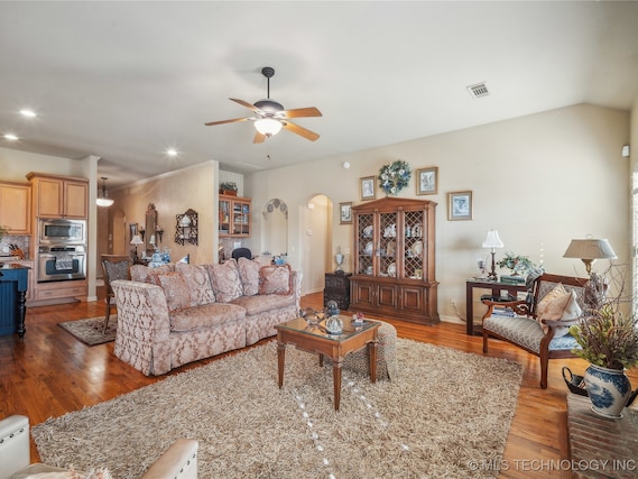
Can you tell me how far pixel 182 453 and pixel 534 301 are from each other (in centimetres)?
387

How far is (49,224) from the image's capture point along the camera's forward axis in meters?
5.77

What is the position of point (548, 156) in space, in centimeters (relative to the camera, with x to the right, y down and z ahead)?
(303, -110, 413)

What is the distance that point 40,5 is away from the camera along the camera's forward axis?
7.27 feet

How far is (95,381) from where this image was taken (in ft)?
9.05

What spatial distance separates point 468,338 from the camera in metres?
4.09

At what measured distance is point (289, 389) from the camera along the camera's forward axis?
2.62 meters

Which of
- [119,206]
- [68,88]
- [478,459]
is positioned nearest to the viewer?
[478,459]

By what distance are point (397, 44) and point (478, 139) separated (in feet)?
8.58

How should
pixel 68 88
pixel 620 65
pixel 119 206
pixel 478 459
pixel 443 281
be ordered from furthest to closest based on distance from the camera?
1. pixel 119 206
2. pixel 443 281
3. pixel 68 88
4. pixel 620 65
5. pixel 478 459

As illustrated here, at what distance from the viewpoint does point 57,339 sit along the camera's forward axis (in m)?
3.89

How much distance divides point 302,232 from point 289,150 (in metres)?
1.90

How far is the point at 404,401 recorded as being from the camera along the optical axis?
8.03 feet

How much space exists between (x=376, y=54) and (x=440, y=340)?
11.0ft

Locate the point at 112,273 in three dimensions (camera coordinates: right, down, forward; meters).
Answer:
(-2.75, 0.45, 4.07)

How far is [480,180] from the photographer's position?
183 inches

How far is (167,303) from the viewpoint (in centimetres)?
321

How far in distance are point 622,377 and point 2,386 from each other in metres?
4.65

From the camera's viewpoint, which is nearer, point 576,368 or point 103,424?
point 103,424

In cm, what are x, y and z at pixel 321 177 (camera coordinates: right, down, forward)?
(4, -129, 647)

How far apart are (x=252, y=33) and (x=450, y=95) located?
7.70 ft

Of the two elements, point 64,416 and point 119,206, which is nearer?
point 64,416

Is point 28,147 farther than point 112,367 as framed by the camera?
Yes
